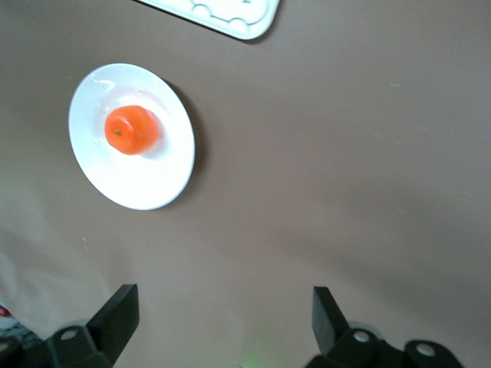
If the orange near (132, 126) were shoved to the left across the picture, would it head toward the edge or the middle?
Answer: The edge.
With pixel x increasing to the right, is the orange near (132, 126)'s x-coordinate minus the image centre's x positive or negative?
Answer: Negative.
